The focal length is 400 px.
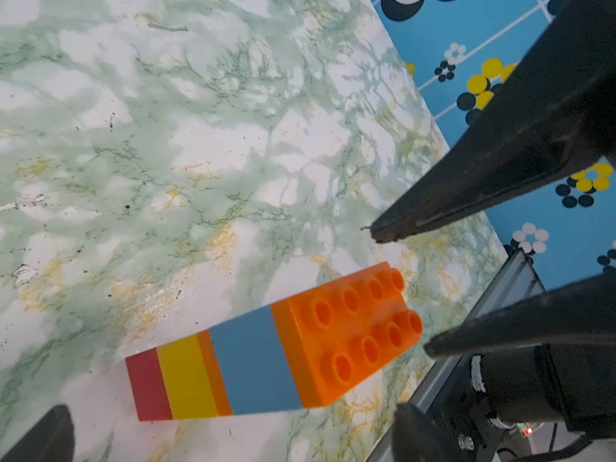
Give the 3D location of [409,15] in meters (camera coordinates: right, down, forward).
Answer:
(0.174, -0.365, 0.750)

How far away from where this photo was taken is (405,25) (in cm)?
75.7

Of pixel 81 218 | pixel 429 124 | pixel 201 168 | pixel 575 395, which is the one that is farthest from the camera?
pixel 429 124

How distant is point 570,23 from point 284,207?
10.08 inches

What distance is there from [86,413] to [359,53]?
545 mm

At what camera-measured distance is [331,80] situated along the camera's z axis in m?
0.500

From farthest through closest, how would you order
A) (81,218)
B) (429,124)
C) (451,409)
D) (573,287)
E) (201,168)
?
1. (429,124)
2. (451,409)
3. (201,168)
4. (81,218)
5. (573,287)

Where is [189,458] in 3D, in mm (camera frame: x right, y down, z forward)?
(-68, 119, 225)

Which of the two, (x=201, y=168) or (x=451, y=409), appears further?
(x=451, y=409)

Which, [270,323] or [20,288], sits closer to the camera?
[270,323]

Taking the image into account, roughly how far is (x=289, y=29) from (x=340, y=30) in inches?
4.99

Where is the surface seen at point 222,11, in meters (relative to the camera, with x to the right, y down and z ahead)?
(-0.087, -0.211, 0.385)

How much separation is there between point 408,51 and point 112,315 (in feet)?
2.340

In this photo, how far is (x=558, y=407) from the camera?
405mm

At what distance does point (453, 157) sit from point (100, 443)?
199 millimetres

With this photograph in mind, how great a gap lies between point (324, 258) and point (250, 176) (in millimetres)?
97

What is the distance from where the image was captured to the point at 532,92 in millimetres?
120

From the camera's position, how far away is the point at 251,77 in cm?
38.4

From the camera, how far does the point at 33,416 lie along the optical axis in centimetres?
17.3

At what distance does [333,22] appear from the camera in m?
0.564

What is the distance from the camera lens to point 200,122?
0.312 meters

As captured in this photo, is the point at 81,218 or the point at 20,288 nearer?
the point at 20,288

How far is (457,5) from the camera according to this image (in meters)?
0.708
